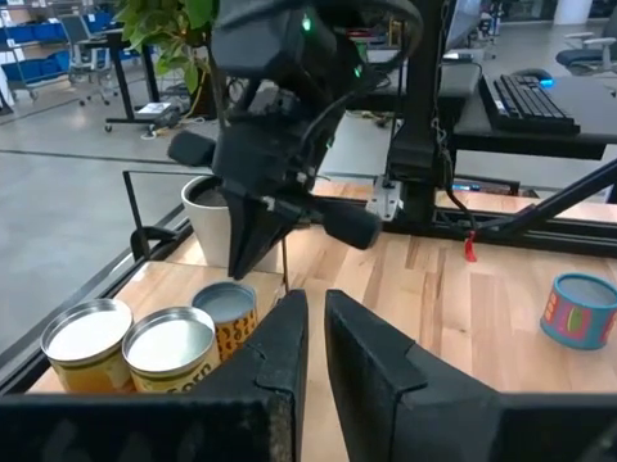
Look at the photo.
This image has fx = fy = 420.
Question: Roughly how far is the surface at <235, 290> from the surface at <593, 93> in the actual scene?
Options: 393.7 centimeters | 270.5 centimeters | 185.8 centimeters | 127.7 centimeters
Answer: 127.7 centimeters

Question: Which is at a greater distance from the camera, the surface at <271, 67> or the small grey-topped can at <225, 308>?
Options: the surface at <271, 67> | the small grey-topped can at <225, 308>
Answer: the small grey-topped can at <225, 308>

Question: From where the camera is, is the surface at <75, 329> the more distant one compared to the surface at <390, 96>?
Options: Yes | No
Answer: No

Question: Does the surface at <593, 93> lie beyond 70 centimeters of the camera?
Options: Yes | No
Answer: Yes

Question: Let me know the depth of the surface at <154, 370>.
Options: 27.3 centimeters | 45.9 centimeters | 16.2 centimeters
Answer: 27.3 centimeters

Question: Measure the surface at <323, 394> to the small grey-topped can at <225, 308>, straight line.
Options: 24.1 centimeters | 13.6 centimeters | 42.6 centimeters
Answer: 13.6 centimeters

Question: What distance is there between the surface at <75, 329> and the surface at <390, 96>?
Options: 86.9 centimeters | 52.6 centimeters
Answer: 86.9 centimeters

